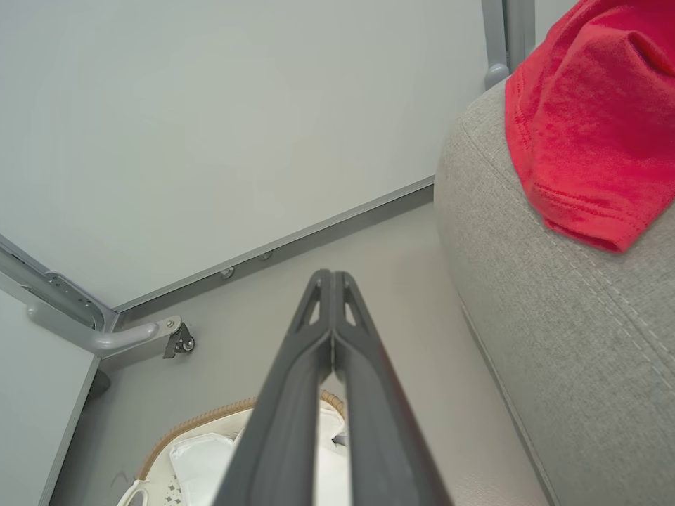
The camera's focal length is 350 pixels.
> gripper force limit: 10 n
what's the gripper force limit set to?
the gripper force limit is 10 n.
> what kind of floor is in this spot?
it's a plain, smooth grey floor.
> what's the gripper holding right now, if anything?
nothing, it's empty
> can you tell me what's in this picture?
a closed grey gripper points down toward a floor with a white basket-like container with a tan rim, white panels on a wheeled frame, and a grey upholstered seat with red fabric on it.
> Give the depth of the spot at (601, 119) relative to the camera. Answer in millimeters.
196 millimetres
